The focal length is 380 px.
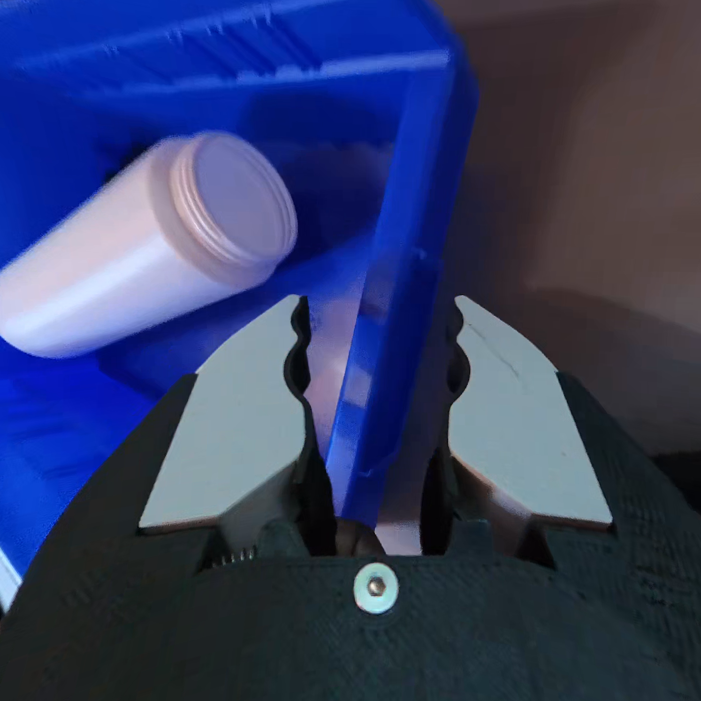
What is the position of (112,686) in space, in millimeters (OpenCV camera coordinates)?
(-26, 37, 46)

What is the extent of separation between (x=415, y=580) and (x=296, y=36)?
164 millimetres

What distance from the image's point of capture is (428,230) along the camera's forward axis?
0.129 meters

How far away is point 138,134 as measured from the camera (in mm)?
271

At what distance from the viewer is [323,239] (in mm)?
199

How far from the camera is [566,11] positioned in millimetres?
131

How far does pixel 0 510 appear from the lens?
18.3cm

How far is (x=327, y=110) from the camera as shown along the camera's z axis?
165 mm

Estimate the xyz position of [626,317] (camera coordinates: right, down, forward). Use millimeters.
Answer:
(98, -12, 125)

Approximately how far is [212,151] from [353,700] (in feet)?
0.570

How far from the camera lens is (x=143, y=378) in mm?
286

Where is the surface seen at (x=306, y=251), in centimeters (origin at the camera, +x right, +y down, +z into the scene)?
(-2.3, -5.4, 20.5)

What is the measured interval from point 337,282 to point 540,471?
145 mm

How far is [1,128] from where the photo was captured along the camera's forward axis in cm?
24.2

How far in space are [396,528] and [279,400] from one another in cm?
12.4

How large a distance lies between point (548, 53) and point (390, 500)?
20.1cm

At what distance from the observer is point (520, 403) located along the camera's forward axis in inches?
3.18

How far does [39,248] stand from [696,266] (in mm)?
296
